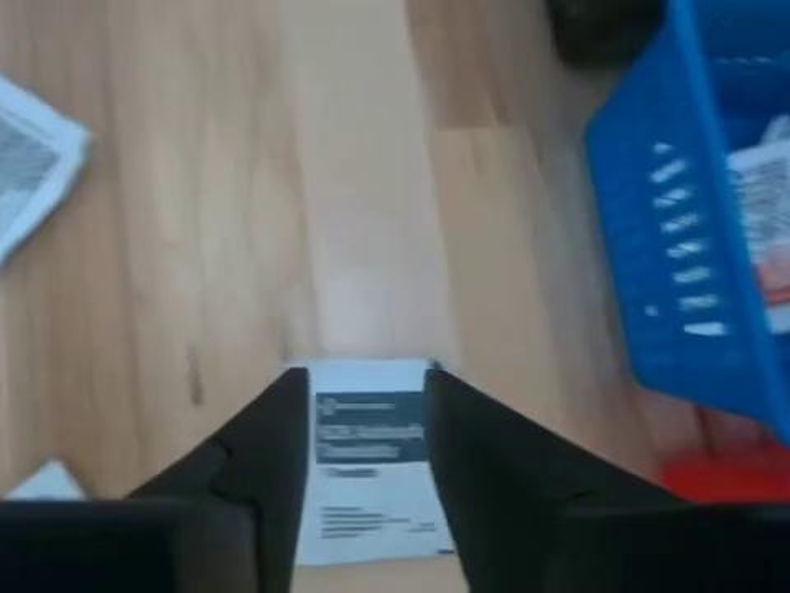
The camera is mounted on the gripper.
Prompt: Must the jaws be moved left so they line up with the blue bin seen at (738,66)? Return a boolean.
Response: false

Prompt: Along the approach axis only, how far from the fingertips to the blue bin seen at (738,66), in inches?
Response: The blue bin seen at (738,66): 3.1 inches.

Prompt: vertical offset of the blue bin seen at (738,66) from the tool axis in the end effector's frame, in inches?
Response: It's 2.5 inches up.

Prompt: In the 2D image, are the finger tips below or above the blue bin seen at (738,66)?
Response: In the 2D image, the finger tips are below the blue bin seen at (738,66).

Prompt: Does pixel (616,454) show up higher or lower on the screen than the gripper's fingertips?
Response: Pixel (616,454) is lower in the photo.

